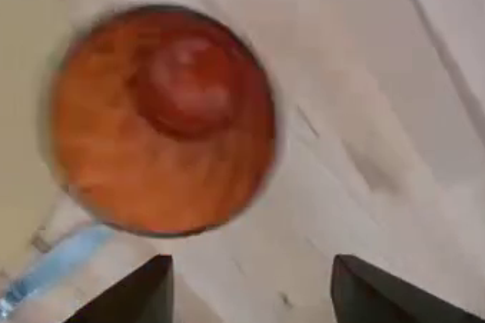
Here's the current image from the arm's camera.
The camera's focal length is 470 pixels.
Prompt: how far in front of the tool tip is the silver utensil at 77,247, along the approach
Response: Roughly 7.7 in ahead of the tips.

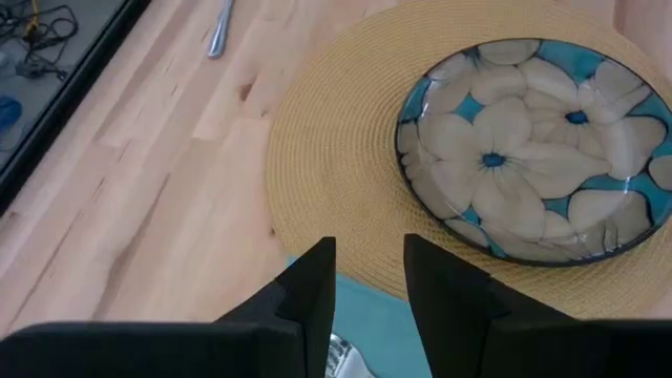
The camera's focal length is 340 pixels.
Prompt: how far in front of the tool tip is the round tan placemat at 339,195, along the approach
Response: Roughly 7.8 in ahead of the tips.

